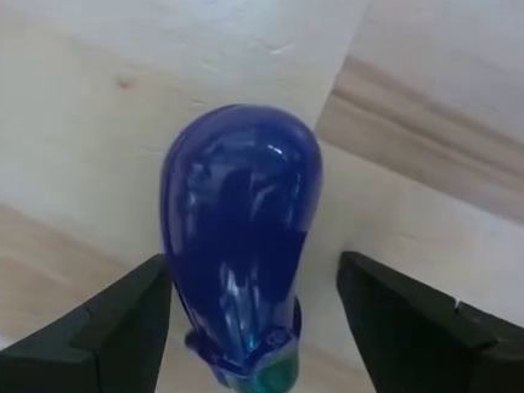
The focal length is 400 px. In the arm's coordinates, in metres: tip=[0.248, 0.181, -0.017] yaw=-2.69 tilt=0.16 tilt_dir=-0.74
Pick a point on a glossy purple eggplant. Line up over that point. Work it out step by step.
Glossy purple eggplant: at (240, 177)
Going straight down, the gripper lands at: (257, 266)
Offset right in the image: about -0.005 m
Offset up in the image: about 0.028 m
Image right, in the arm's axes = (cos(yaw), sin(yaw)) = (cos(-2.69), sin(-2.69)) = (-0.900, -0.436)
Image up, in the arm's axes = (-sin(yaw), cos(yaw)) = (0.436, -0.900)
Move = offset right * image right + offset up * image up = -0.005 * (-0.900, -0.436) + 0.028 * (0.436, -0.900) = (0.017, -0.023) m
Goal = tip + move = (0.248, 0.181) + (0.017, -0.023) = (0.265, 0.158) m
Distance to move = sqrt(0.017^2 + (-0.023)^2) = 0.029 m
Already lined up (within 0.02 m)? 0.029 >= 0.02, so no
